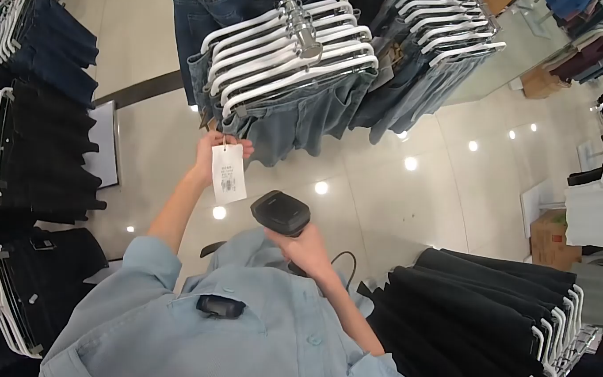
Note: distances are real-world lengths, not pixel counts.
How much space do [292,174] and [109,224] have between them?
1.206 m

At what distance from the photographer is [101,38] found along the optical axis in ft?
4.677

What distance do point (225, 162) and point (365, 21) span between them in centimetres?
58.7

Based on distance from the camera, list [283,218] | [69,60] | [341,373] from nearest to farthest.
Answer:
[341,373], [283,218], [69,60]

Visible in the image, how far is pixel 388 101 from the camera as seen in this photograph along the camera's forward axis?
86.1cm

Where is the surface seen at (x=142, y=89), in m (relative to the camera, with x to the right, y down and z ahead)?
(-1.158, -0.716, 1.659)

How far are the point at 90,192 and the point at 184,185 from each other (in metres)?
0.931

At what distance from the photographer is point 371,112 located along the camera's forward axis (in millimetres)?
997

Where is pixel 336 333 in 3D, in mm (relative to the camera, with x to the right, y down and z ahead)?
(49, 191, 322)

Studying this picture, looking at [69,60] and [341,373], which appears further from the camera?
[69,60]

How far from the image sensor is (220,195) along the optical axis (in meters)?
0.581

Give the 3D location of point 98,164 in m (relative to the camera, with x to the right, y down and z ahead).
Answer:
(-1.311, -0.133, 1.406)

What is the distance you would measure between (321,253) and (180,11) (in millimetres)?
594

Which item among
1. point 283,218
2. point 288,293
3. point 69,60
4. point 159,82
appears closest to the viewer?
point 288,293

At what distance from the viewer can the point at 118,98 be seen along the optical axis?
1528 millimetres

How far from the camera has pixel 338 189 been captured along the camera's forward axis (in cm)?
166.1

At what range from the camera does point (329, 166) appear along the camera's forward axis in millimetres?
1689

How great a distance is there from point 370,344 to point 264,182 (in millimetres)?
1216

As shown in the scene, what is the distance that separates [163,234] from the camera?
429 mm

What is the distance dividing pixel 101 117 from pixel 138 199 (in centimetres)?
64.2

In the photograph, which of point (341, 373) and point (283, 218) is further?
point (283, 218)

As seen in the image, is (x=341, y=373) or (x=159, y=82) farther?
(x=159, y=82)

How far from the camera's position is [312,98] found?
618 mm
